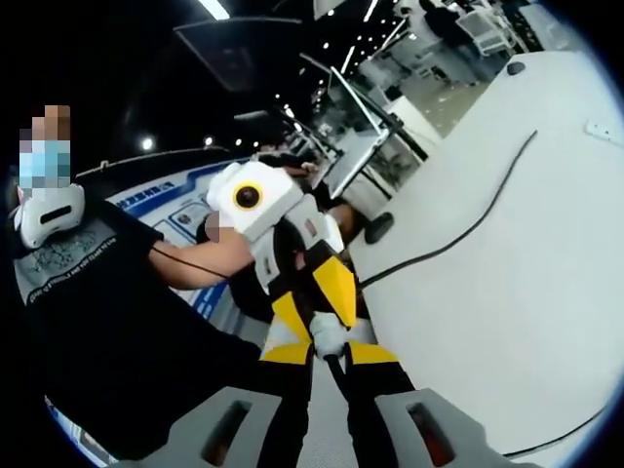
[request] Need to know how much deeper point (409, 246) is than point (288, 272). [cm]
[reply] 24.0 centimetres
[request] Which sits in front relative to the camera, point (274, 251) or point (390, 261)?
[reply] point (274, 251)
[request] Point (404, 108) vs point (328, 370), which is nearer the lens?
[reply] point (328, 370)
[request] the depth at point (348, 66) (cm)?
[reply] 372.8 centimetres
[request] distance point (404, 108) and point (409, 246)
[cm]
[reply] 172.0 centimetres
